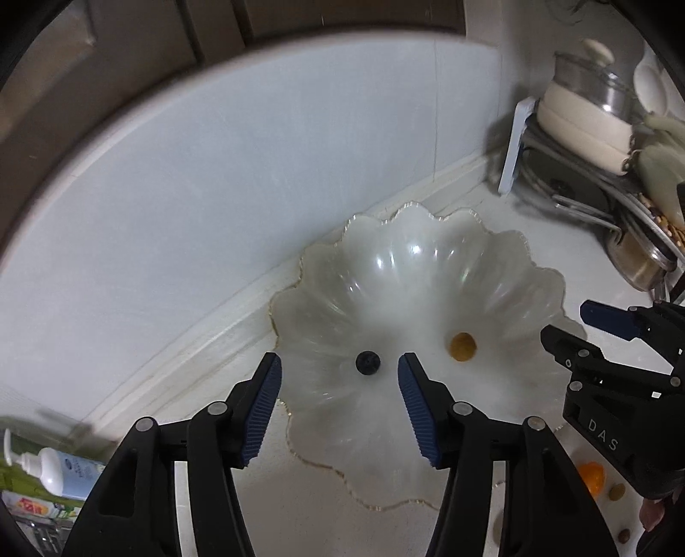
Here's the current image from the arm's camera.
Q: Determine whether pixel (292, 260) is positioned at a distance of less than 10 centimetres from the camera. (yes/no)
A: no
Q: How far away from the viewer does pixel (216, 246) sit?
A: around 20.1 centimetres
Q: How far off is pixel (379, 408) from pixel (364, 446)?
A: around 4.0 centimetres
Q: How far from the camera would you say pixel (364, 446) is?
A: around 18.9 centimetres
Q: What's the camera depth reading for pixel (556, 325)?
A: around 18.3 centimetres
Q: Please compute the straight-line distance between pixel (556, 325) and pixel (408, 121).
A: around 25.4 centimetres
